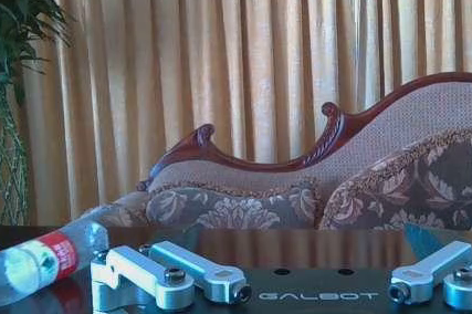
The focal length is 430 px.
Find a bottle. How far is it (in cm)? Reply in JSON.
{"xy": [23, 269], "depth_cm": 50.8}
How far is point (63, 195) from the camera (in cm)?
266.8
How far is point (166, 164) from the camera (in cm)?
197.0
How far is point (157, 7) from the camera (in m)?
2.489
